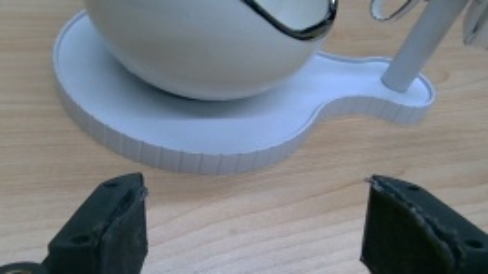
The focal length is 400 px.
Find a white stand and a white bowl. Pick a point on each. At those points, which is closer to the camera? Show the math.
White stand: at (181, 134), depth ≈ 20.7 cm
White bowl: at (212, 28), depth ≈ 16.3 cm
Depths: 16.3 < 20.7
Closer: white bowl
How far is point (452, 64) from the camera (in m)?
0.350
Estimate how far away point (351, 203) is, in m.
0.217
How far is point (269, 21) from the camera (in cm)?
16.7
